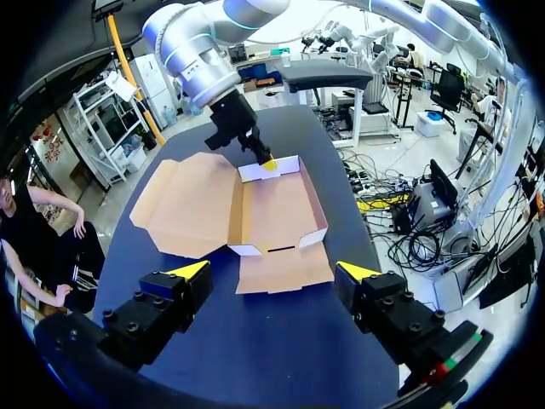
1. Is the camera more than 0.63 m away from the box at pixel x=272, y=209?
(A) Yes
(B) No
B
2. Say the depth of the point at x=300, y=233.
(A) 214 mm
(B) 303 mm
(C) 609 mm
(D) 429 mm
B
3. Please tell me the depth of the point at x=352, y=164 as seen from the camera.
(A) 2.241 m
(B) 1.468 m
B
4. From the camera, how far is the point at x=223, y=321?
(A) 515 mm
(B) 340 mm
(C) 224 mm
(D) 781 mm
C
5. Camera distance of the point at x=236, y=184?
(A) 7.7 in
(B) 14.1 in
B
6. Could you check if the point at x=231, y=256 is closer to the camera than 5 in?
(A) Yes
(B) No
B
